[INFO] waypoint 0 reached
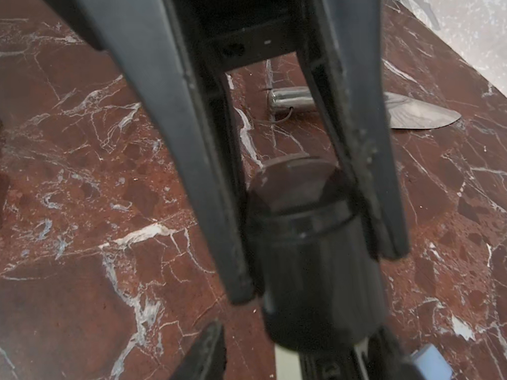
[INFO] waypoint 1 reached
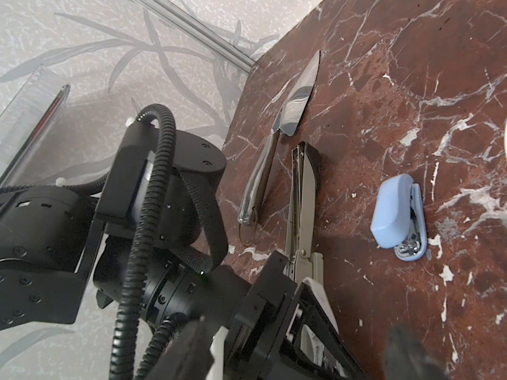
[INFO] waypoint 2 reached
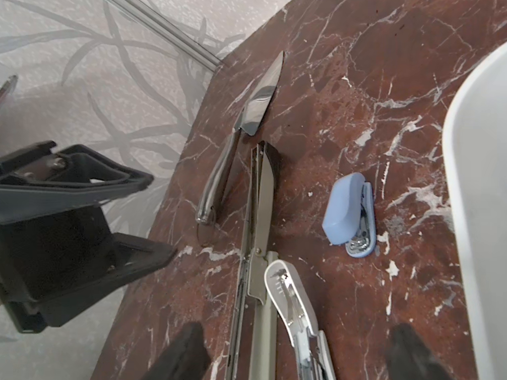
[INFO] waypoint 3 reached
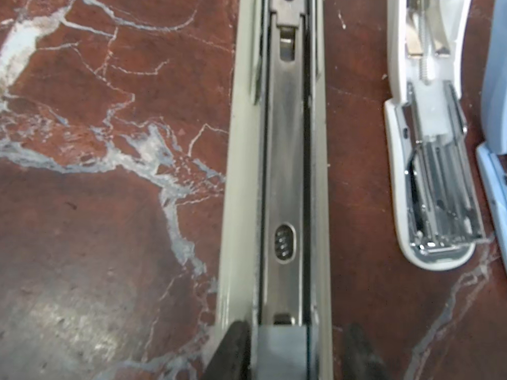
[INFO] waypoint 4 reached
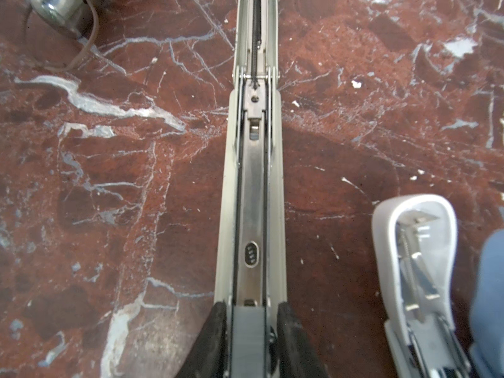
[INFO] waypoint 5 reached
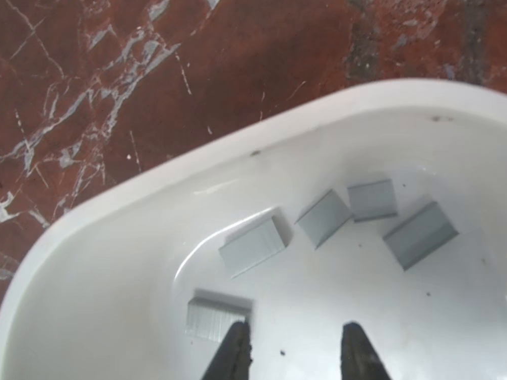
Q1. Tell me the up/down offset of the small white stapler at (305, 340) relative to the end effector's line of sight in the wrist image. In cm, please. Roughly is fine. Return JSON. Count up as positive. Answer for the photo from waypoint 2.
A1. {"up_cm": -15}

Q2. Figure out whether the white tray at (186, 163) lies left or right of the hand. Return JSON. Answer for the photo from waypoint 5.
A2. {"estimate": "left"}

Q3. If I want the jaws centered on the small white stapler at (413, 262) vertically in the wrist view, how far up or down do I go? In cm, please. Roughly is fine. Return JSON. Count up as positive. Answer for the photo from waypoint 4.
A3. {"up_cm": 2}

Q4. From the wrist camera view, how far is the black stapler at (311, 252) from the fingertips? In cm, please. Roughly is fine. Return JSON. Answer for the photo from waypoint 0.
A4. {"estimate_cm": 5}

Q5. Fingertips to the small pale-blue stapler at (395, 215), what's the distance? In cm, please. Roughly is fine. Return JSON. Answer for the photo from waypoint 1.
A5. {"estimate_cm": 17}

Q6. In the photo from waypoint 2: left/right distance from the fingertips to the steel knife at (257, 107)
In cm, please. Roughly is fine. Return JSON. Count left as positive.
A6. {"left_cm": 5}

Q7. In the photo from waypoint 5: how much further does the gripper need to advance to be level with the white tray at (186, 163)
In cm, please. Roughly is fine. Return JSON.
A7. {"estimate_cm": 1}

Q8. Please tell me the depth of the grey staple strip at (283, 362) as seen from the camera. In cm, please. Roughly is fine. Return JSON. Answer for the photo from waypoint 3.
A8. {"estimate_cm": 8}

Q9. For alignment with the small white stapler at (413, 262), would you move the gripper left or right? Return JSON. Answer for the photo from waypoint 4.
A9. {"estimate": "right"}

